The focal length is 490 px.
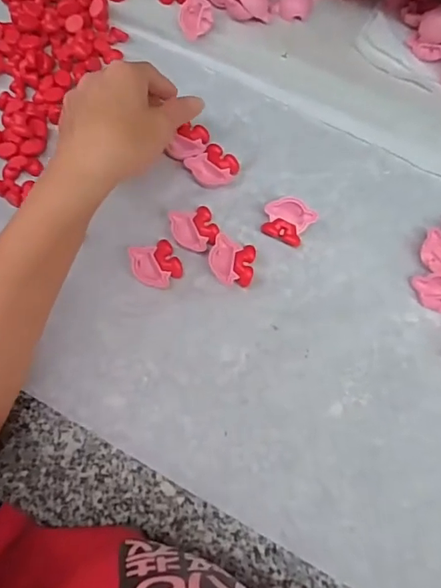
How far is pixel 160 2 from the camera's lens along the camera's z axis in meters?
0.398

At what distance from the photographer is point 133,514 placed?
0.339 metres

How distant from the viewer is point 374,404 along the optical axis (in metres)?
0.359

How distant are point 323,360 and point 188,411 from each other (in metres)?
0.104

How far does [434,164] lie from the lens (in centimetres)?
39.0

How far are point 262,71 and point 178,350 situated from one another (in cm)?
24.0

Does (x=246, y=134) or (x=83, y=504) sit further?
(x=246, y=134)

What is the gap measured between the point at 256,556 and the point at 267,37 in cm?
38.9

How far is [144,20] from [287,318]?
0.931ft

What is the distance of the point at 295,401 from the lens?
35.5cm

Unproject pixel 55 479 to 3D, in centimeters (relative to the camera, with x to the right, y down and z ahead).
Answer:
(-11.2, 12.5, 34.1)

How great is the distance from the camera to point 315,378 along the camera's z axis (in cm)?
35.8

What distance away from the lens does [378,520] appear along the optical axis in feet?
1.117

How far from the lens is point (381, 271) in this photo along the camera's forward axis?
377 mm

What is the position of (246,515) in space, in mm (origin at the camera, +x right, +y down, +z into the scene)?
(17, 146, 341)

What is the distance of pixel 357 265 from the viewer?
379mm

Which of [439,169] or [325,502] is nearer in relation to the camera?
[325,502]

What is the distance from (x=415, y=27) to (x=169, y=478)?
395mm

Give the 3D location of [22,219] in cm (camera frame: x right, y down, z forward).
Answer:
(-11.5, -4.4, 27.7)

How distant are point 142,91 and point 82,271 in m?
0.138
